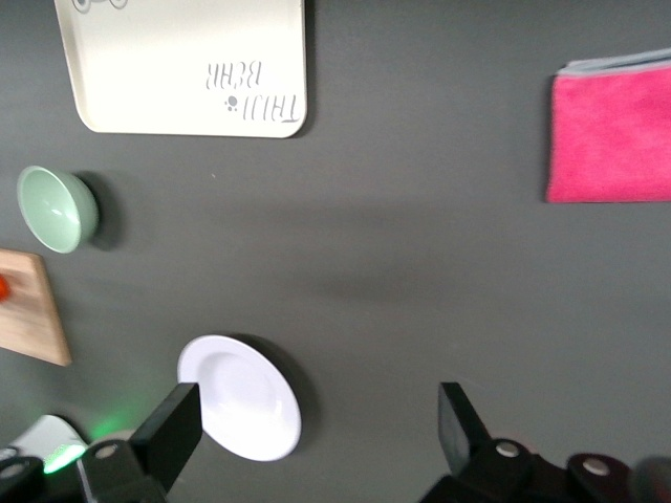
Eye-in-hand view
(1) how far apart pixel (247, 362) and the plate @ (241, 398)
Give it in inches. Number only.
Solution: 3.3
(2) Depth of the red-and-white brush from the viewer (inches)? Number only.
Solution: Red-and-white brush not found
